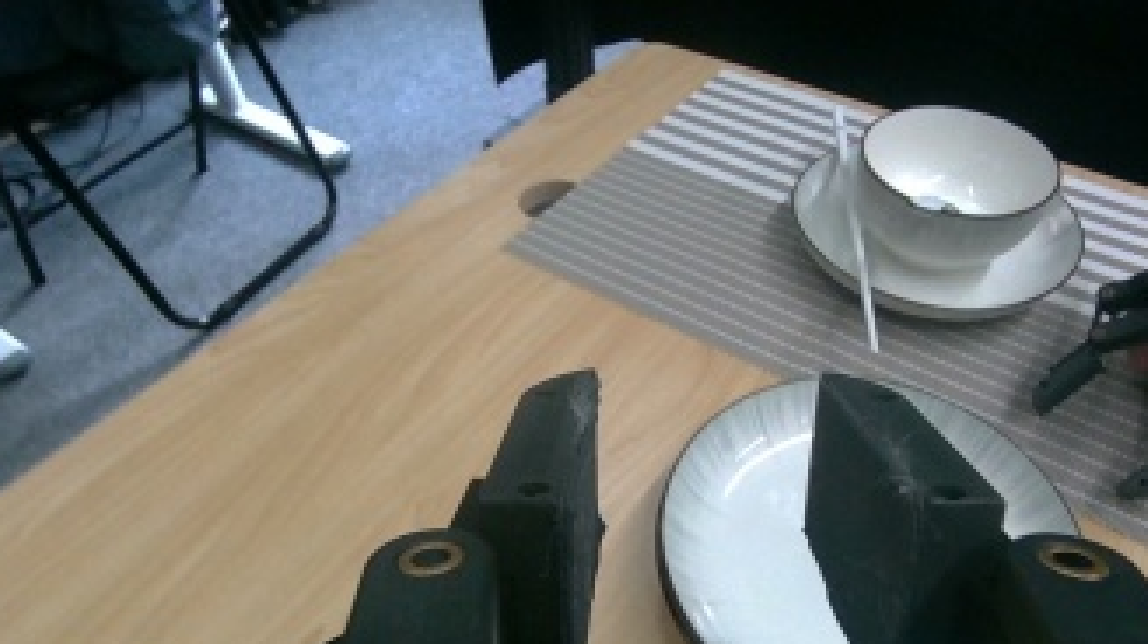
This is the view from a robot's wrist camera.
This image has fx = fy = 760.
Q1. Hey, the place where the white bowl at x=960, y=176 is: how would the white plate at x=939, y=295 have to move to get there, in the camera's left/right, up/down and forward/back?
A1. Right 2.2 cm, up 8.0 cm, forward 2.1 cm.

Q2. Based on the photo, is the white bowl at x=960, y=176 narrow enough to grip with fingers that open to 9 cm?
A2. No.

